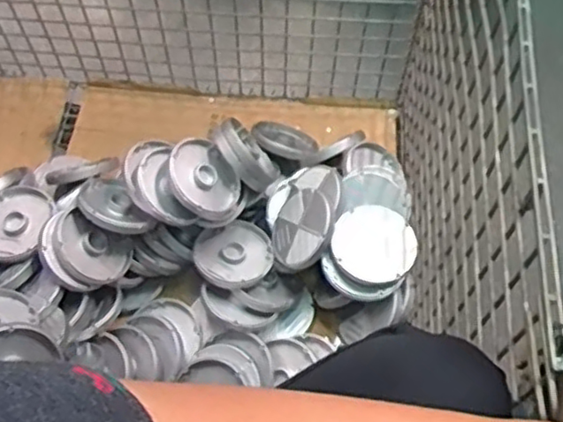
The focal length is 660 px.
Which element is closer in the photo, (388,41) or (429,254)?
(429,254)

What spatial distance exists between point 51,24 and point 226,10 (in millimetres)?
361

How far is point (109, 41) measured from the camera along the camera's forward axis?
1.340m

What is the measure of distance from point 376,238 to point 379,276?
0.065m

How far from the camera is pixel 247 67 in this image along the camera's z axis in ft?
4.448

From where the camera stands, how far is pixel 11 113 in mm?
1405

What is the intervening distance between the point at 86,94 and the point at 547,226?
1.137 meters

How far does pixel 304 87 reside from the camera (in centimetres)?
141.3

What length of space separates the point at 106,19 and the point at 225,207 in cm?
47.5

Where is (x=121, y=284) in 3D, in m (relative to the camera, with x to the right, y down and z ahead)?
(-0.280, 0.128, 1.155)

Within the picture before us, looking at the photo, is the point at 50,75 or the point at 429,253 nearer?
the point at 429,253

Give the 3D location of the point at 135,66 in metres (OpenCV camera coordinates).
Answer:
(-0.313, -0.311, 1.400)

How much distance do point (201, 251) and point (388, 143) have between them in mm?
492

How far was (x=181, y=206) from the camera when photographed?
1.093 metres

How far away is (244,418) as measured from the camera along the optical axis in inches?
9.95

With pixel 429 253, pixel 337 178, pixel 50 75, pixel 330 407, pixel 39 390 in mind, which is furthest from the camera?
pixel 50 75

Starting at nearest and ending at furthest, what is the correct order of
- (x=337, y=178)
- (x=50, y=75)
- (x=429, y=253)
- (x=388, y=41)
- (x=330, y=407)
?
(x=330, y=407) → (x=429, y=253) → (x=337, y=178) → (x=388, y=41) → (x=50, y=75)

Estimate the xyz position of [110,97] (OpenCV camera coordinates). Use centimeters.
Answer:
(-37.2, -24.8, 142.4)

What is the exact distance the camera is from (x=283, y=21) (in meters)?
1.249

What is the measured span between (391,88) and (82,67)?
0.662 m

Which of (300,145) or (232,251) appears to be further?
(300,145)

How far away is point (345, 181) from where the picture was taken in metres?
1.157

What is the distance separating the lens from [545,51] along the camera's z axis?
1.664 m
